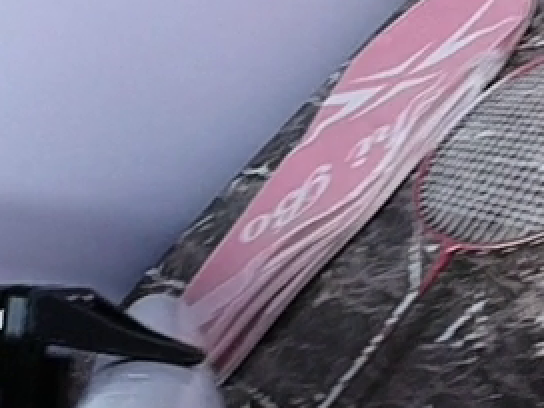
[request] Give me the depth of pixel <535, 105>.
A: 45.4 inches B: 21.2 inches C: 97.5 inches
[reply] B
[request] I'd like to know the distance between pixel <101, 119> and pixel <535, 105>.
A: 35.6 inches B: 18.6 inches C: 9.7 inches D: 5.0 inches
[reply] B
[request] If you measured straight from pixel <47, 217> to pixel <53, 407> with a ruler, what would you get?
A: 34.9 inches B: 10.9 inches C: 19.5 inches D: 62.5 inches
[reply] C
[request] Quick one: depth of pixel <101, 119>?
A: 16.6 inches B: 30.2 inches
[reply] B
[request] Estimate depth: pixel <123, 245>.
A: 17.8 inches B: 9.9 inches C: 31.9 inches
[reply] C
